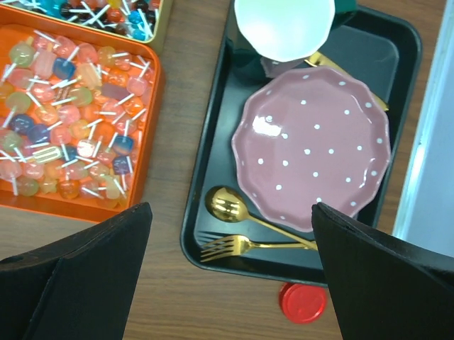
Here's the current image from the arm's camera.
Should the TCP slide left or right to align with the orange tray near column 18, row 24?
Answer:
Left.
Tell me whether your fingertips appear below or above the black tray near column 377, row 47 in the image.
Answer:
Below.
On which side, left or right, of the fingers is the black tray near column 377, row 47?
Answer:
Right.
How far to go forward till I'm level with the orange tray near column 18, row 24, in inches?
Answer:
8.8 in.
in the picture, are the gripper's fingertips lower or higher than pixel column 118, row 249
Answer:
Higher.
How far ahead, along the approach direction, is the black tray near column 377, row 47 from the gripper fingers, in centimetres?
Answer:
27.2 cm.
